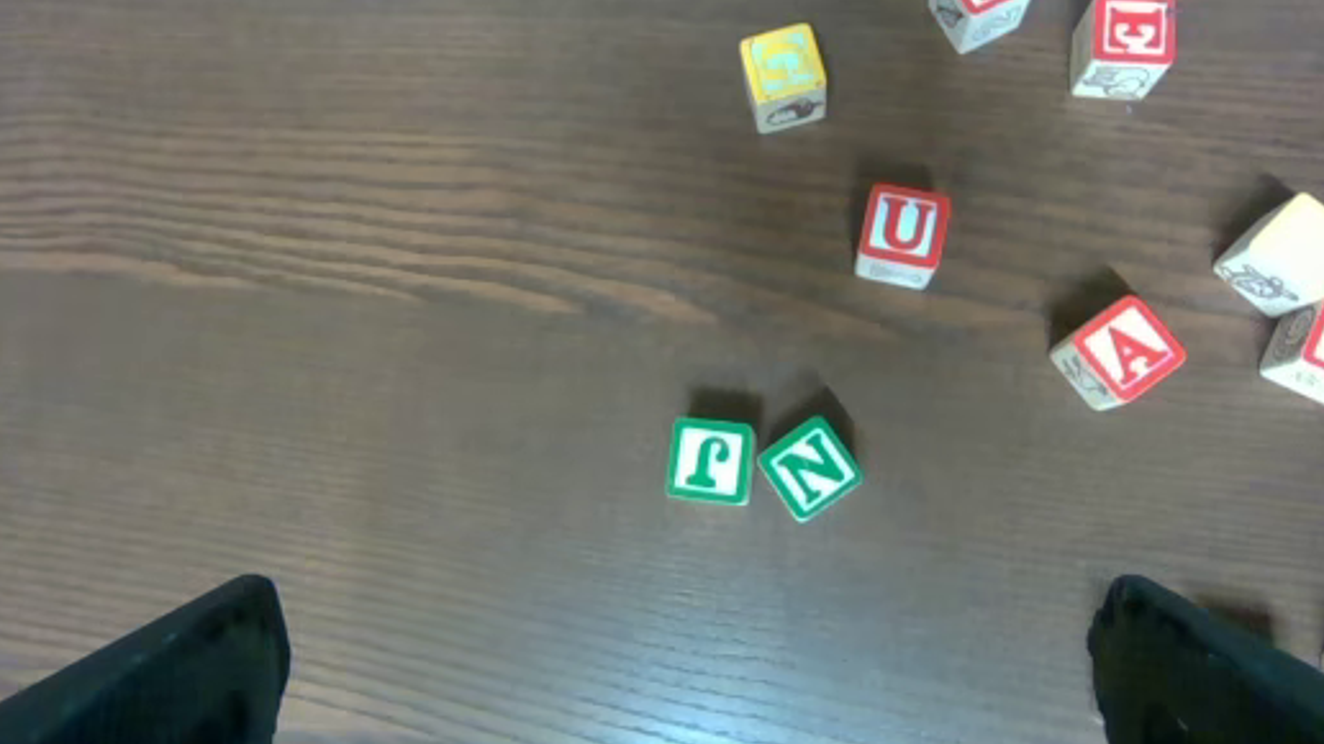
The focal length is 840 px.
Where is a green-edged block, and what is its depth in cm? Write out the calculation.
Pixel: (809, 468)
Opposite edges: (789, 436), (833, 503)
Span in the image = sqrt((833 - 789)^2 + (503 - 436)^2) = 80 px
Real span: about 2.9 cm
Depth = focal length * real span / span in the image = 840 * 2.9 / 80 = 30.4 cm
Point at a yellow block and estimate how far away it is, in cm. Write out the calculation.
Pixel: (781, 52)
Opposite edges: (748, 73), (817, 53)
Span in the image = sqrt((817 - 748)^2 + (73 - 53)^2) = 72 px
Real span: about 2.9 cm
Depth = focal length * real span / span in the image = 840 * 2.9 / 72 = 33.8 cm
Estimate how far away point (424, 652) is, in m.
0.346
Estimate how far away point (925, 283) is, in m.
0.335
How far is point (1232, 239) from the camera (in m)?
0.332
